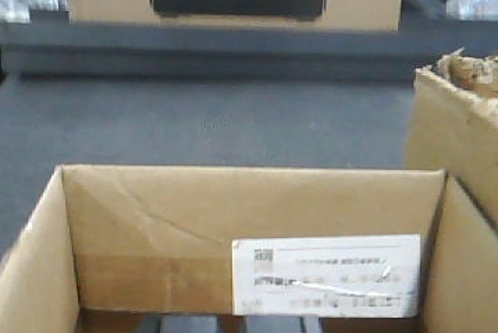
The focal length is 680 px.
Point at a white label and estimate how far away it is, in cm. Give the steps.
Pixel: (348, 277)
Edge pixels: (233, 275), (419, 275)
Size in pixels = 419 - 233 = 186 px
Real size: about 9.2 cm
Depth = focal length * real size / size in pixels = 680 * 9.2 / 186 = 33.6 cm
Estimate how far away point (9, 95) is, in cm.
90.3
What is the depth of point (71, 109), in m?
0.862
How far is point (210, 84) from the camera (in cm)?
95.2
